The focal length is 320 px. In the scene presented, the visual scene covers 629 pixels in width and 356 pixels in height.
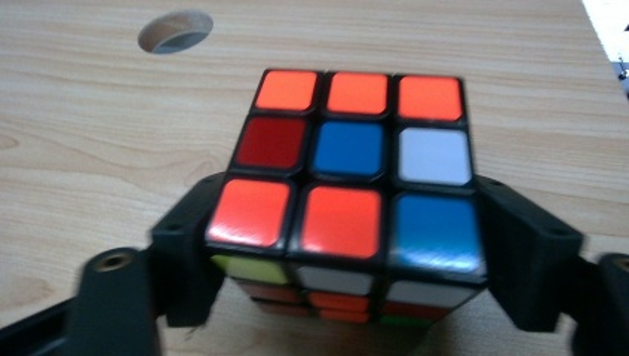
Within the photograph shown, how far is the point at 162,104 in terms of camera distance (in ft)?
0.567

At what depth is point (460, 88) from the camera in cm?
7.7

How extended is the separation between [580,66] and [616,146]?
5.2 cm

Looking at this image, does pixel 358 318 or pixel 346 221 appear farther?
pixel 358 318

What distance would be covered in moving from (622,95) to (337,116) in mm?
160

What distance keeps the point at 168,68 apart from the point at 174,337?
0.489ft

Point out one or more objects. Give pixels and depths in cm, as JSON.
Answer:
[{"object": "cube", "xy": [352, 195], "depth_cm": 6.3}]

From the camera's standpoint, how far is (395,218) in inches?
2.36

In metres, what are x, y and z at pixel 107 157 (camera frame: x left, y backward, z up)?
(0.100, -0.155, 0.009)

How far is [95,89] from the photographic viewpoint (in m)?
0.184

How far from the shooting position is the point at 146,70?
0.191 meters

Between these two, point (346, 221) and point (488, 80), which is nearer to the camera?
point (346, 221)

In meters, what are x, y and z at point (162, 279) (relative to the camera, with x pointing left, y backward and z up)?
(0.032, -0.067, -0.021)

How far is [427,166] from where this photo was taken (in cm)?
6.5

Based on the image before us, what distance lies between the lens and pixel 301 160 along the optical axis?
0.224 ft

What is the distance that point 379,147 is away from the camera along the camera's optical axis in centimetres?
6.9

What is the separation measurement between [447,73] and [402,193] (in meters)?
0.131
